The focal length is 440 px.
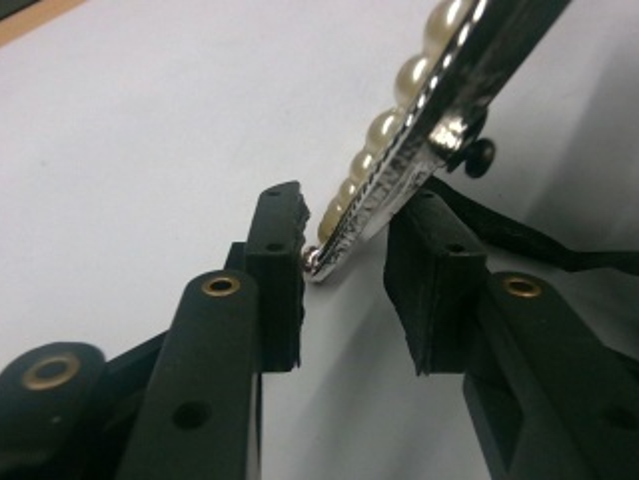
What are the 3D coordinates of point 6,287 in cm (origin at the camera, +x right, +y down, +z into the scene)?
(-11.4, 1.7, 15.6)

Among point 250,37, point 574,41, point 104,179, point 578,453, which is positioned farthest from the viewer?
point 250,37

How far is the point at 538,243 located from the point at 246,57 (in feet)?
0.585

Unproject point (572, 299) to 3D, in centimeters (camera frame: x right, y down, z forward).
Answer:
(7.8, 1.8, 13.3)

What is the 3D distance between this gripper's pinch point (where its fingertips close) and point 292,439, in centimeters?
5.9

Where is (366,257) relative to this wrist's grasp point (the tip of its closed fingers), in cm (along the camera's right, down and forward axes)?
(1.2, 1.0, 4.1)

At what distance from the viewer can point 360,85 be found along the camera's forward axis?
0.212 m

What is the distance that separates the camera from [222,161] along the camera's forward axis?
0.188 m

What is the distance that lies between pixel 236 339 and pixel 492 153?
0.146 metres

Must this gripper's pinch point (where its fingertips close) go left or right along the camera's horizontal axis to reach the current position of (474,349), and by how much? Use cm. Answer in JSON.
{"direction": "right", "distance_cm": 2.5}

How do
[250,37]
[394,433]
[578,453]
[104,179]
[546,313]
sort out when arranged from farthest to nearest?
[250,37] → [104,179] → [394,433] → [546,313] → [578,453]

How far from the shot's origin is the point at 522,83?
20.1 cm

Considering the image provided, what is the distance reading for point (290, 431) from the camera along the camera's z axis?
0.117 metres

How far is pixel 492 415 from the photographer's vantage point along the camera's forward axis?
74 millimetres

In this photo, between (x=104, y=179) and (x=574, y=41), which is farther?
(x=574, y=41)

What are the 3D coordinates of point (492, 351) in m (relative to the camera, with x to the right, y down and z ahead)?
(0.029, 0.019, 0.073)

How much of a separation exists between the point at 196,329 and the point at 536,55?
220 millimetres

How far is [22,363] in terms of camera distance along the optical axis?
0.062 metres

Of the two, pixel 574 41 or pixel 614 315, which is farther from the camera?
pixel 574 41

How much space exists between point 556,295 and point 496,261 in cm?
7.2

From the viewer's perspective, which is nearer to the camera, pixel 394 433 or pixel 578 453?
pixel 578 453

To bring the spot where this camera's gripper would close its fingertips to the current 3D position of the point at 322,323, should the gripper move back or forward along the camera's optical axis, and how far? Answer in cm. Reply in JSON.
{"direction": "forward", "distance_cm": 2.8}

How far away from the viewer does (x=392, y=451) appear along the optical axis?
111 mm

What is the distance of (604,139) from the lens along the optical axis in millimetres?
174

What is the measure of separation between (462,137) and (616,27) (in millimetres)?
225

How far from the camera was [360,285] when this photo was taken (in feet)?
0.469

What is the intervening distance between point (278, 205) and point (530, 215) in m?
0.099
